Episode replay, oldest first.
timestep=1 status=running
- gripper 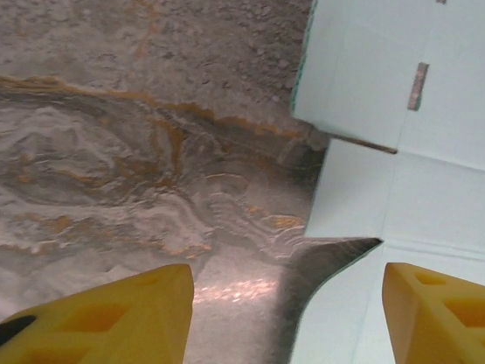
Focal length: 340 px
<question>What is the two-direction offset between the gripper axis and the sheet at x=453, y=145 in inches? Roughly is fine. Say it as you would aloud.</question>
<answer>right by three inches / up by zero inches</answer>
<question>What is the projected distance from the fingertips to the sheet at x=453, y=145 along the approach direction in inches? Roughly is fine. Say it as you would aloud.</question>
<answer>three inches</answer>
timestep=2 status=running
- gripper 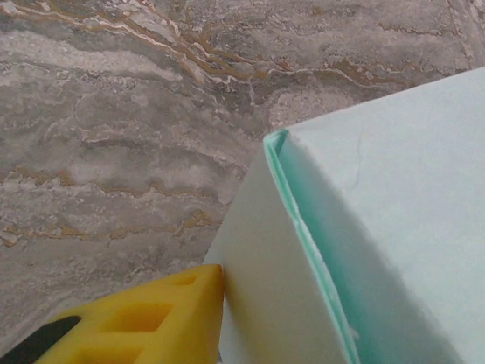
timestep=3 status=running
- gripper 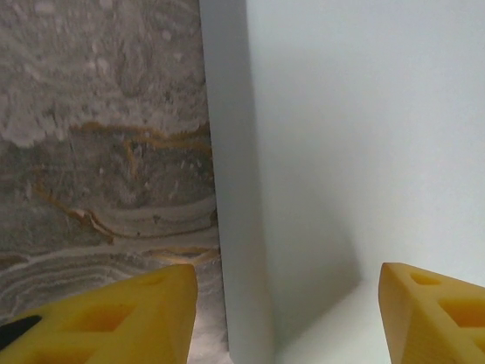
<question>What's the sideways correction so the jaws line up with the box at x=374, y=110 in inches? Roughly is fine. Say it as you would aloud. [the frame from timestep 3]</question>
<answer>right by one inch</answer>
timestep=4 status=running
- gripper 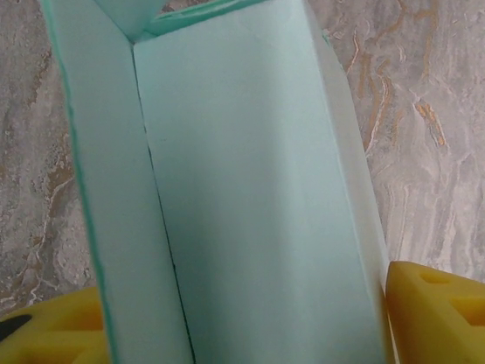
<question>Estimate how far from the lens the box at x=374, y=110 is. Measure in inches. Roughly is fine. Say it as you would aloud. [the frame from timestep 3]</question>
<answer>four inches</answer>
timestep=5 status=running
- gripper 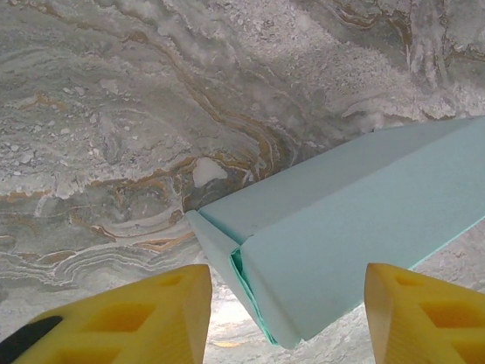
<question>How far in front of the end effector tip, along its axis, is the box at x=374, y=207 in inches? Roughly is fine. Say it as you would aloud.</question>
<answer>two inches</answer>
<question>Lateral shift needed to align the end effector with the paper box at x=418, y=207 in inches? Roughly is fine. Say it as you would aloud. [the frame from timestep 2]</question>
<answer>right by one inch</answer>
